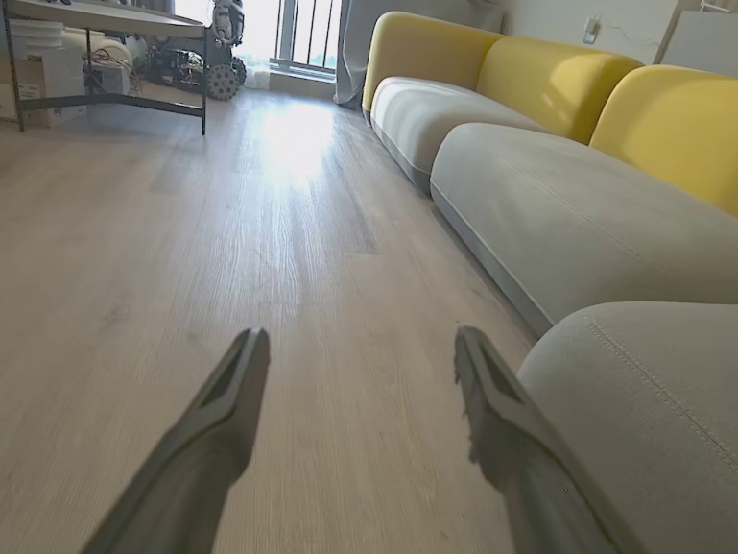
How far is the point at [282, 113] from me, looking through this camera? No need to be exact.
Measured from the camera, the point at [282, 113] is 2.91 m away.
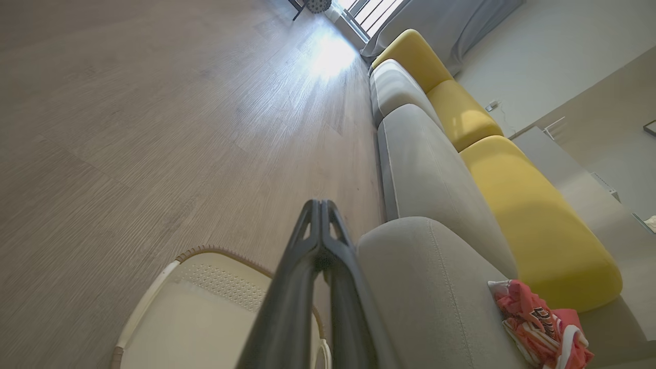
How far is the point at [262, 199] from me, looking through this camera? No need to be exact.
Measured from the camera, the point at [262, 199] is 0.73 m away.
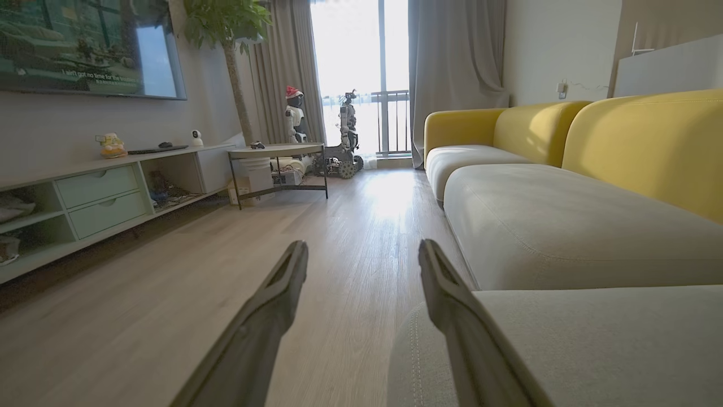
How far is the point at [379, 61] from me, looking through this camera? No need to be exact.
Measured from the camera, the point at [379, 61] is 3.75 m away.
